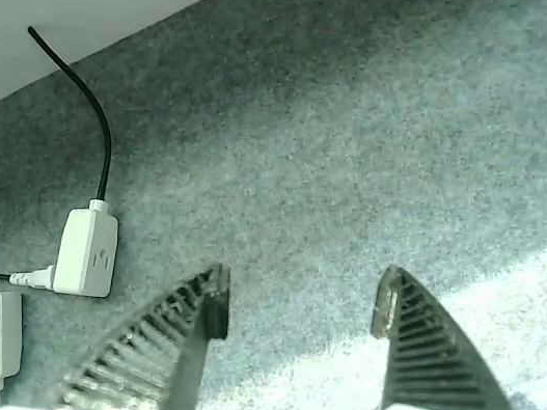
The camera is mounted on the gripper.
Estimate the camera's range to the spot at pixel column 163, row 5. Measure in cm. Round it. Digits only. 33
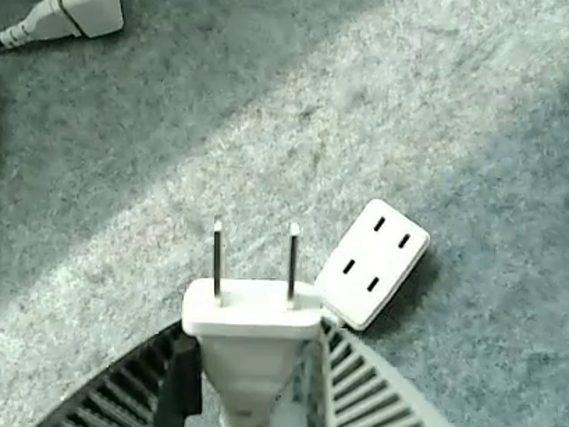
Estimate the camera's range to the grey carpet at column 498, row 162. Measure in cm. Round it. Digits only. 29
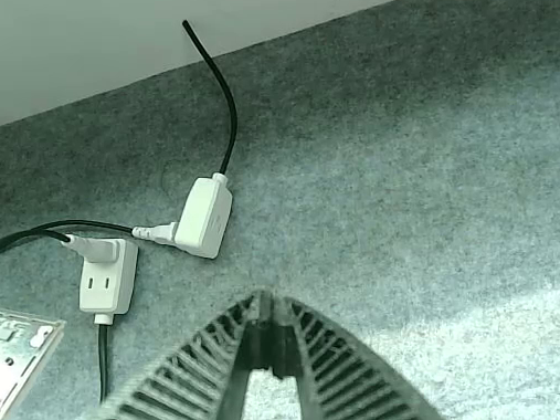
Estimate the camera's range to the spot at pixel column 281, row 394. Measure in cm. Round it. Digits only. 30
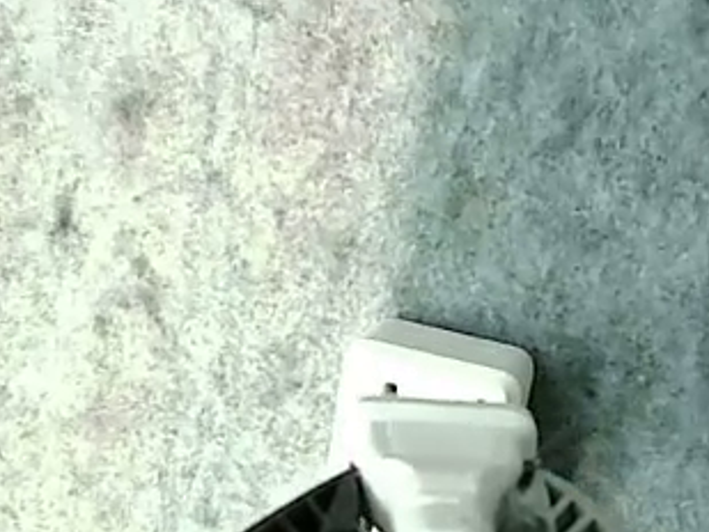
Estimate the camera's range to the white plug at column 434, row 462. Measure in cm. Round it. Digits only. 13
